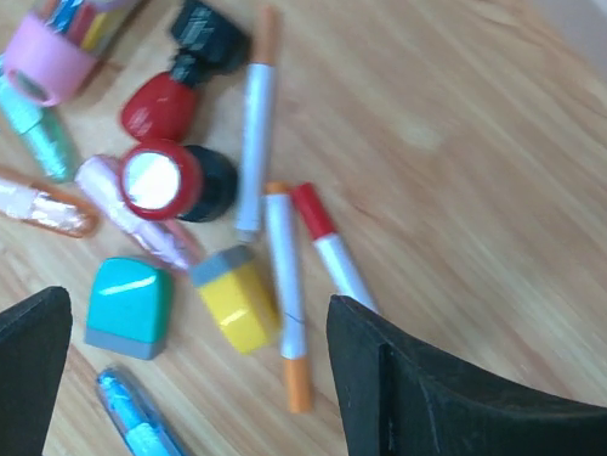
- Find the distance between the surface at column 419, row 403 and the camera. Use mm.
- 83 mm
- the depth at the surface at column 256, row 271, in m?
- 0.275 m
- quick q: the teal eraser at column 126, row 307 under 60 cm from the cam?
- yep
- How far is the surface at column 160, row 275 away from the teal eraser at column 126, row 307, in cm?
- 2.6 cm
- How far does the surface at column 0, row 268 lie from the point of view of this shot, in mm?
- 303 mm
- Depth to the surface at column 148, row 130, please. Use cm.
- 25.9 cm
